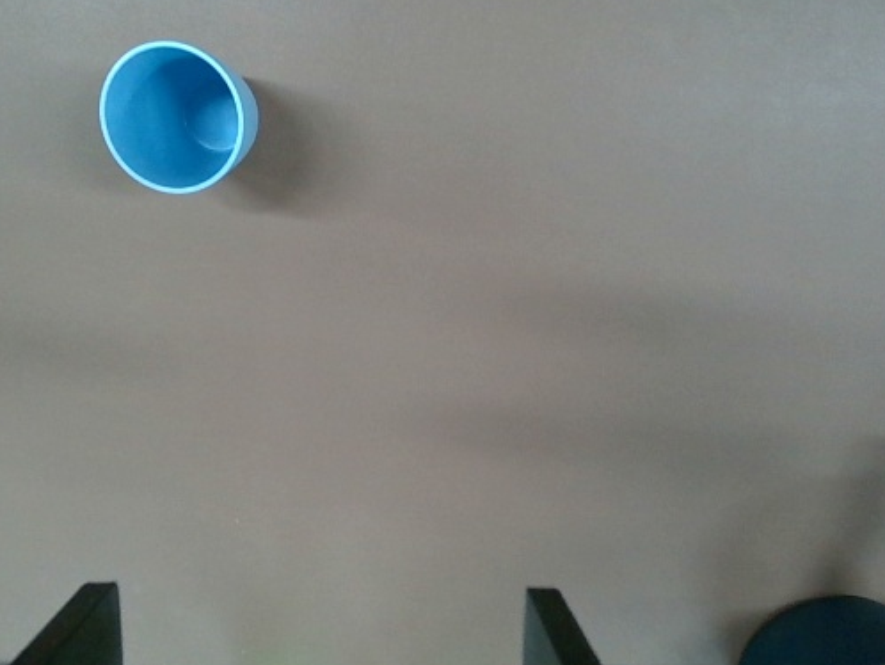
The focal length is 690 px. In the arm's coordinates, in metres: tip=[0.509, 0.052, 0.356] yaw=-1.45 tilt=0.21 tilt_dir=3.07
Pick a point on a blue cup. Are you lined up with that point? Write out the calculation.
Blue cup: at (178, 111)
Spot straight below the gripper: (373, 281)
Gap right in the picture ~ -0.129 m
Gap up in the picture ~ 0.119 m
Picture right, in the arm's axes = (cos(yaw), sin(yaw)) = (cos(-1.45), sin(-1.45)) = (0.121, -0.993)
Picture up, in the arm's axes = (-sin(yaw), cos(yaw)) = (0.993, 0.121)
Move = gap right * picture right + gap up * picture up = -0.129 * (0.121, -0.993) + 0.119 * (0.993, 0.121) = (0.103, 0.142) m
Goal = tip + move = (0.509, 0.052) + (0.103, 0.142) = (0.612, 0.194) m
Length of the move = sqrt(0.103**2 + 0.142**2) = 0.175 m
Lined up (within 0.02 m)? 0.175 >= 0.02, so no
